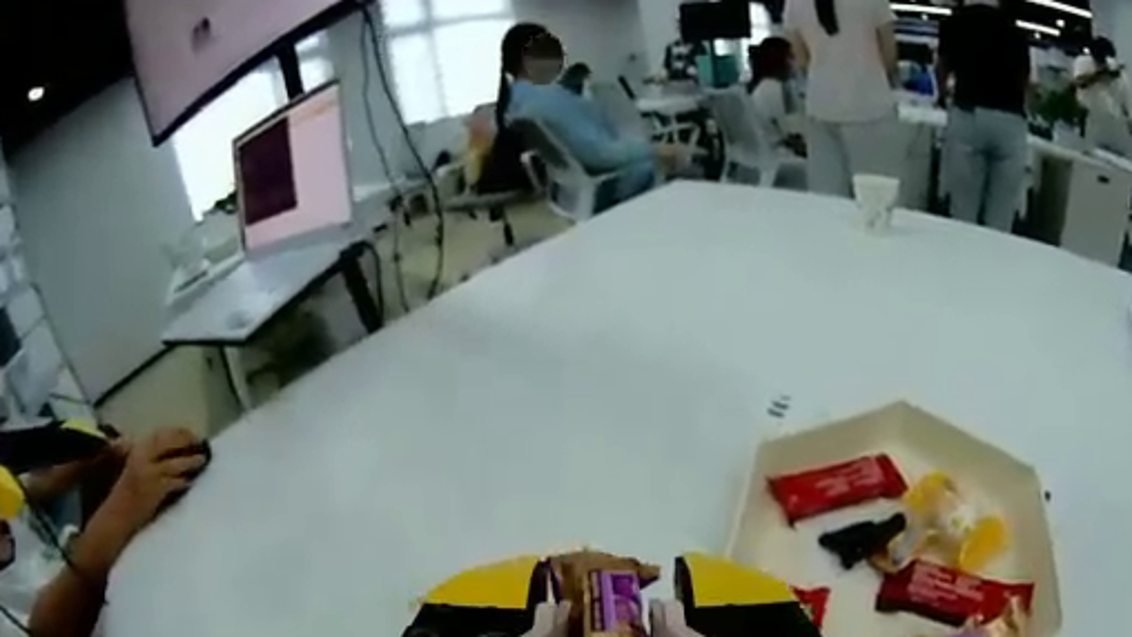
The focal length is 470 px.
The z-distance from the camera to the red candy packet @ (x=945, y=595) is 171 millimetres.
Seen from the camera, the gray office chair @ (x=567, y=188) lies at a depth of 1858 millimetres.
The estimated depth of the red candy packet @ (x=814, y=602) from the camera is 196 millimetres.
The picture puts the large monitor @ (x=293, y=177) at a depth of 585 millimetres.
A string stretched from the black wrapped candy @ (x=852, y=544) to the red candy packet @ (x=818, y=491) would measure 41 millimetres.
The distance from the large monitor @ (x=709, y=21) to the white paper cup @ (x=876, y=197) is 3312 millimetres.
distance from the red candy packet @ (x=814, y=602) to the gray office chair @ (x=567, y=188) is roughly 1849 millimetres
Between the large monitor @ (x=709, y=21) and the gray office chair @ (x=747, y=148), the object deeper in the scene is the large monitor.
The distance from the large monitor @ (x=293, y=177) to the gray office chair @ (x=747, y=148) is 1879 millimetres.
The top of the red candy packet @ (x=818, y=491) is 22 millimetres above the table.
